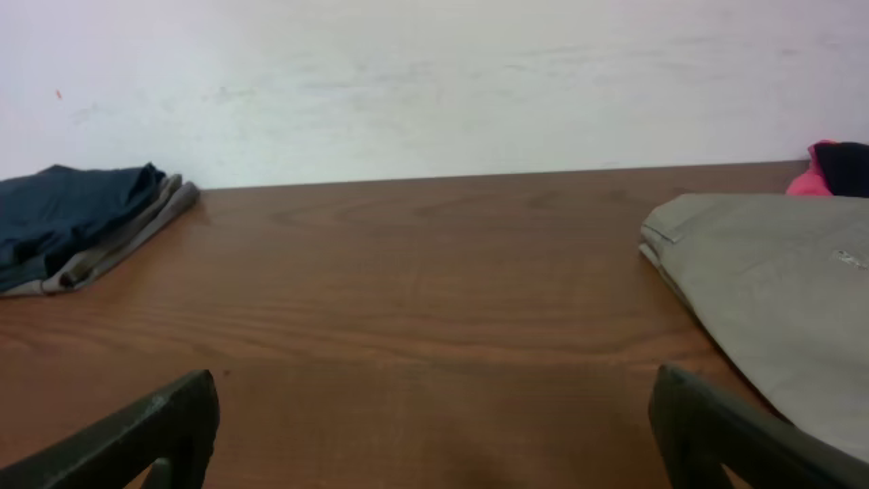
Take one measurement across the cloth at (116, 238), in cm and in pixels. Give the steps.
Real span ≈ 23.6 cm
Edge pixels: (37, 294), (193, 185)
Span in the image = √((193 − 37)² + (294 − 185)²) = 190 px
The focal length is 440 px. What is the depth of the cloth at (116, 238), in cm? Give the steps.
Distance from the camera = focal length × real span ÷ span in the image = 440 × 23.6 ÷ 190 = 54.7 cm
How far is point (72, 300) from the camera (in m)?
0.460
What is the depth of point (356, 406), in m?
0.300
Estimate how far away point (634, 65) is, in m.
0.499
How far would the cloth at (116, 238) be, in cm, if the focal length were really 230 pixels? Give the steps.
Distance from the camera = focal length × real span ÷ span in the image = 230 × 23.6 ÷ 190 = 28.6 cm
